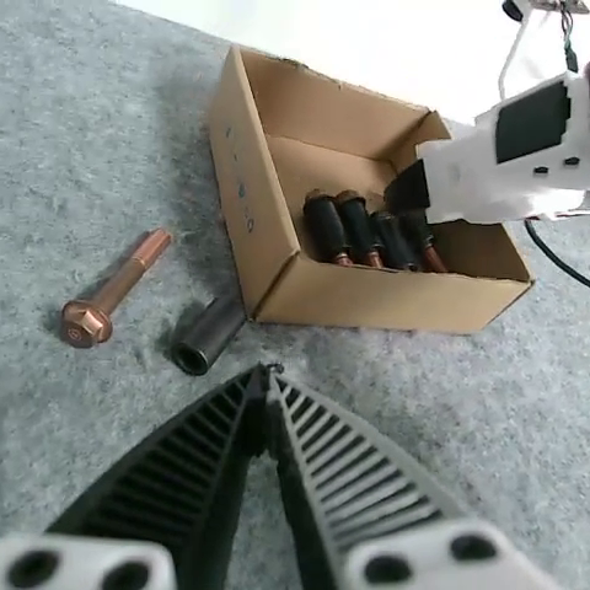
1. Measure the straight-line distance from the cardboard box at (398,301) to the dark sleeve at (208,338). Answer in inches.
That's roughly 4.0 in.
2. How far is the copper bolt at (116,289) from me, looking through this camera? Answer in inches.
Estimated at 9.1 in.
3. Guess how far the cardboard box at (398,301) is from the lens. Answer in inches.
I'd estimate 10.9 in.
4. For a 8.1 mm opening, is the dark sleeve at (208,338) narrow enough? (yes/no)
No
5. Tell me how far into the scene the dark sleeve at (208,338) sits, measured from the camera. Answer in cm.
Depth: 23.0 cm.
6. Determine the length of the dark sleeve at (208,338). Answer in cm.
Around 4.1 cm, longest side.
